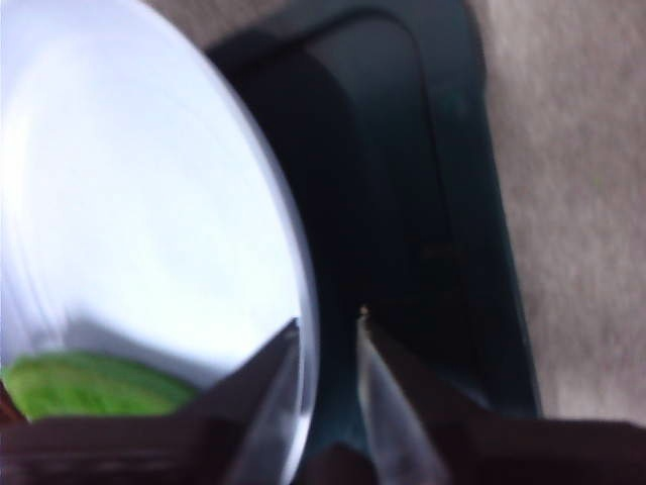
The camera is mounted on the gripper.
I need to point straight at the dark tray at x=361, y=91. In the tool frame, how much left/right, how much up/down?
Right 0.7 centimetres, then up 6.5 centimetres.
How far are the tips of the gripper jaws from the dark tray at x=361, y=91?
About 7.0 centimetres.
